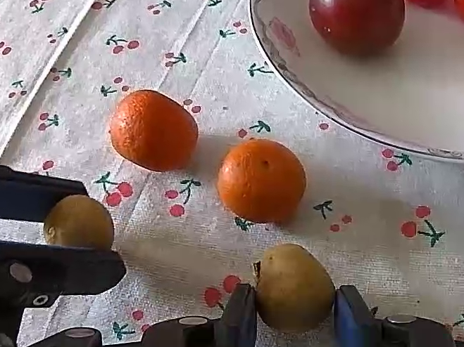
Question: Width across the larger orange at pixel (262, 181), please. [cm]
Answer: 3.1 centimeters

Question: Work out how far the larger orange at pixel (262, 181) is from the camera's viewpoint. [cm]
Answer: 18.1 centimeters

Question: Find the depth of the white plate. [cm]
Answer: 21.4 centimeters

